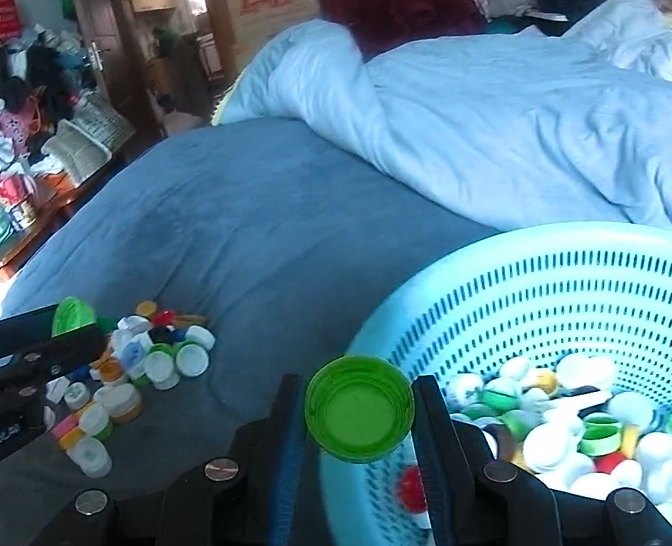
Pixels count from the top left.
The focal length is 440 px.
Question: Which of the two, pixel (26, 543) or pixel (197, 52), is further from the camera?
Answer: Pixel (197, 52).

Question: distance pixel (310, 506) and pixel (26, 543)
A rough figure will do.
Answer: Approx. 11 in.

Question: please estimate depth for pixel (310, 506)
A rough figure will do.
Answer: Approx. 11 in.

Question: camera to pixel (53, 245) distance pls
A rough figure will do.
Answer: Approx. 32 in.

